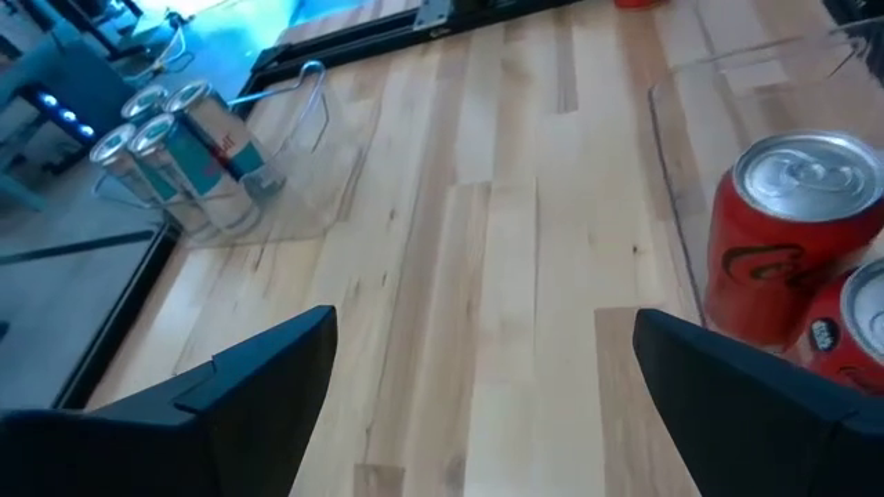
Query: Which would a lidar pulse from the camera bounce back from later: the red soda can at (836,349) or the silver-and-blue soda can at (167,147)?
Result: the silver-and-blue soda can
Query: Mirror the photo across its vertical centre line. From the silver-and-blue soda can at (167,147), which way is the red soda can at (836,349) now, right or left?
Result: left
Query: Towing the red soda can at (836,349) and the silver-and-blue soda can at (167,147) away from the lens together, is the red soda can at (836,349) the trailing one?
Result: yes
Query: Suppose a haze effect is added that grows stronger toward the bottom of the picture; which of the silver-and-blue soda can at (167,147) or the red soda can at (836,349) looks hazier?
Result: the red soda can
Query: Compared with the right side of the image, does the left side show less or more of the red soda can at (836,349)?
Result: less
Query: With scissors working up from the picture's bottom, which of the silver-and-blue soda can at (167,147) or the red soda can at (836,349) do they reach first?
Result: the red soda can
